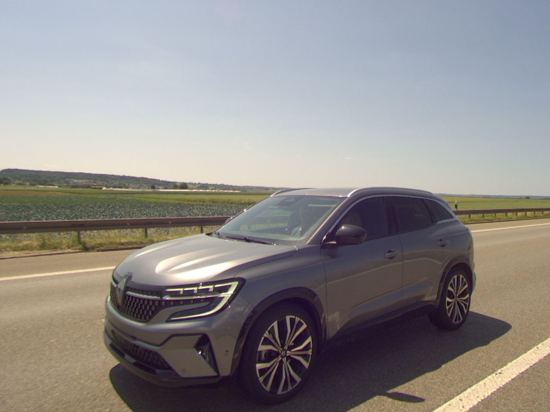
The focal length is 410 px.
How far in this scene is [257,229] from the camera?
15.9 ft

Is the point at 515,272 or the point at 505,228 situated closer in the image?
the point at 515,272

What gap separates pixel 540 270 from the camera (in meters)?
8.40

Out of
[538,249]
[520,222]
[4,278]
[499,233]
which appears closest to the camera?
[4,278]

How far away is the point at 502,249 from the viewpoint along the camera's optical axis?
11.8m

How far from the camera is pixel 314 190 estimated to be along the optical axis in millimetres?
5267

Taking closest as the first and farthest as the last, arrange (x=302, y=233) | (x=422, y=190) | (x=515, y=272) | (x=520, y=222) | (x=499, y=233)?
(x=302, y=233), (x=422, y=190), (x=515, y=272), (x=499, y=233), (x=520, y=222)

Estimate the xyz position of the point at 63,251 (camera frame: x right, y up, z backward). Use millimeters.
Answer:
(-5738, -1178, -11351)

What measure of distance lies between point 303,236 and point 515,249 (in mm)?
10455

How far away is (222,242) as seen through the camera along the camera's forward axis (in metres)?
4.25

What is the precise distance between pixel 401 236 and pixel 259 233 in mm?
1623

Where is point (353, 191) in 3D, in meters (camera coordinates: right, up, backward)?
(0.88, 0.16, -4.56)

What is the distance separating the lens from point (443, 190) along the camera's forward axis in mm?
5241

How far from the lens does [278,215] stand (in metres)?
4.97

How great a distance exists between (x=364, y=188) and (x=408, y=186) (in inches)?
19.9

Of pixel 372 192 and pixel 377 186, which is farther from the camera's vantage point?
pixel 377 186

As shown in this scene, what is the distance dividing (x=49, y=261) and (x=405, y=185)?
28.3 ft

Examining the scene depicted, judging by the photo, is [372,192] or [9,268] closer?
[372,192]

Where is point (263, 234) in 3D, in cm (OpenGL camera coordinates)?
(-11, -29, -429)

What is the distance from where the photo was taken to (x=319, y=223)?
17.8ft

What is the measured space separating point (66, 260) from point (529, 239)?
595 inches

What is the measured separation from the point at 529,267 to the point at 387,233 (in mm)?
6307

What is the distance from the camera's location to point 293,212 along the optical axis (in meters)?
5.00
